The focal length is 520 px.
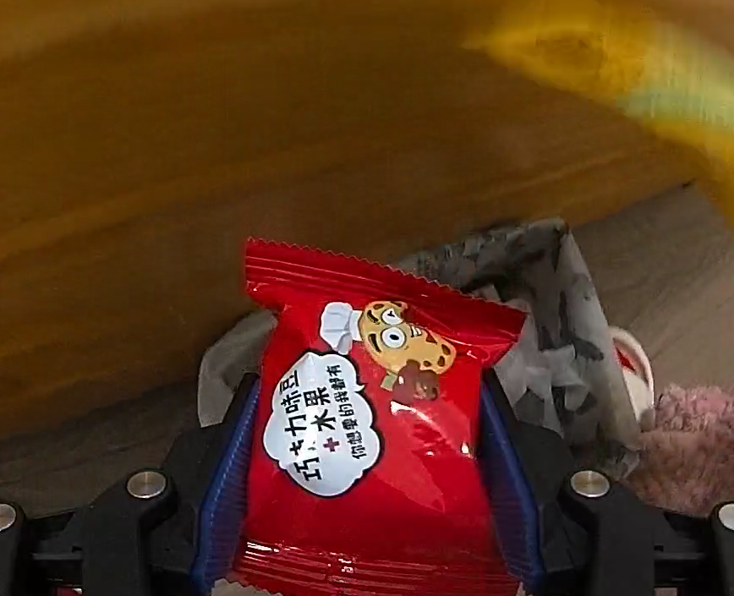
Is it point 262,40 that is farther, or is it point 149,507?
point 262,40

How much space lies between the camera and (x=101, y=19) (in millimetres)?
85

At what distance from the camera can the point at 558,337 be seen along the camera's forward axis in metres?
0.382

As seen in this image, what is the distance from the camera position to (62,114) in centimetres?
10.2

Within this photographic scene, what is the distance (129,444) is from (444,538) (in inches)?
15.96

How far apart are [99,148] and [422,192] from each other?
0.153 m

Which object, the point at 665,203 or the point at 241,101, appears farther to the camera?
the point at 665,203

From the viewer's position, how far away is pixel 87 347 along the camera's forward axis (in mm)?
236

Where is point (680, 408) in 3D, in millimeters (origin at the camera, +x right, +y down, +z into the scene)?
(266, 99, 380)

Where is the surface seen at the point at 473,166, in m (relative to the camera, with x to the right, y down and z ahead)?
(0.050, -0.061, 0.236)

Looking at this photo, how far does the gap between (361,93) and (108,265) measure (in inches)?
4.25

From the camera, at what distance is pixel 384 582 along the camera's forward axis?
0.283ft

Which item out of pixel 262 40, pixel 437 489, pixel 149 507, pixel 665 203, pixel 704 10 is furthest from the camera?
pixel 665 203

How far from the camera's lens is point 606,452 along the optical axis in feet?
1.128

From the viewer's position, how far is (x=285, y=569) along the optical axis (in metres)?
0.085

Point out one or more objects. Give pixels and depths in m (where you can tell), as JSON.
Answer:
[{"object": "grey bag-lined bin", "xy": [550, 314], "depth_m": 0.385}, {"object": "yellow bag", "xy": [667, 95]}, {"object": "red snack packet", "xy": [380, 424], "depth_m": 0.094}]

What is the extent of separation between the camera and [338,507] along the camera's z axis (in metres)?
0.088

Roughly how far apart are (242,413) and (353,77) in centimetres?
9.8
